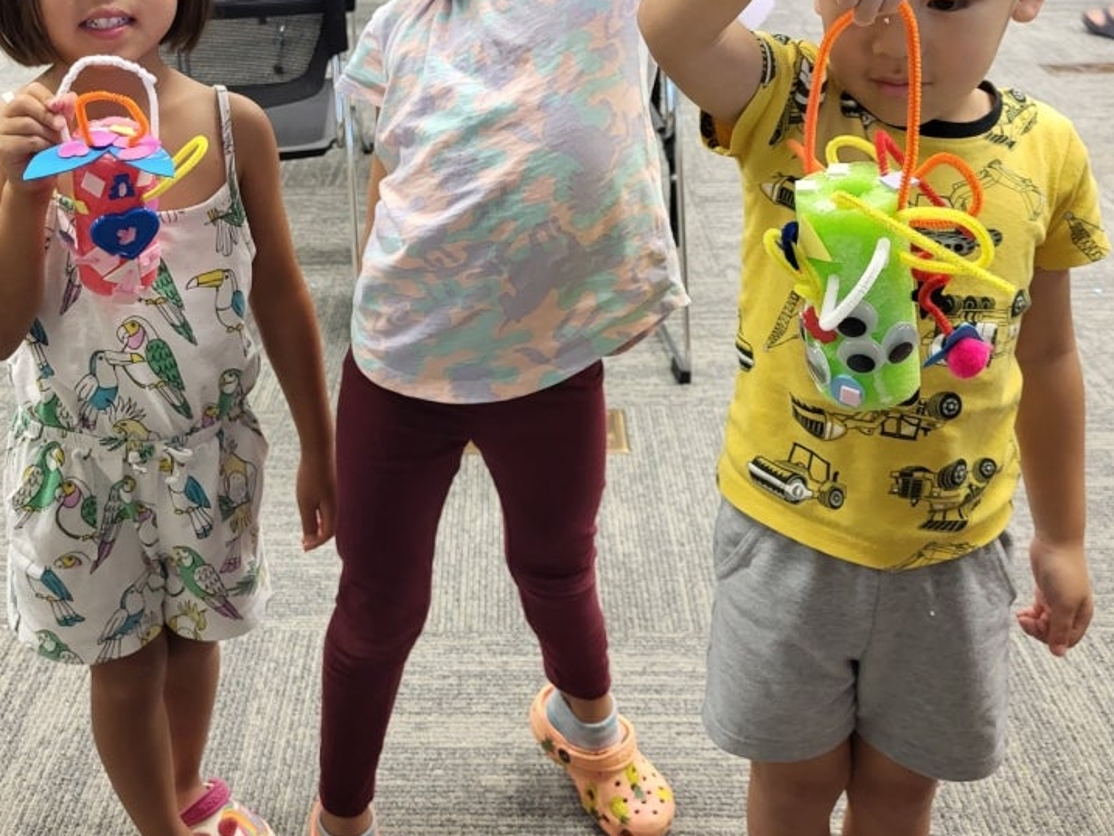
the floral romper with parrot print seen at x=137, y=442 range from camera:
115cm
camera depth of the pink croc sandal seen at x=611, y=782:
141cm
Distance (the floral romper with parrot print seen at x=137, y=442, the pink croc sandal seen at x=611, y=782):
56cm
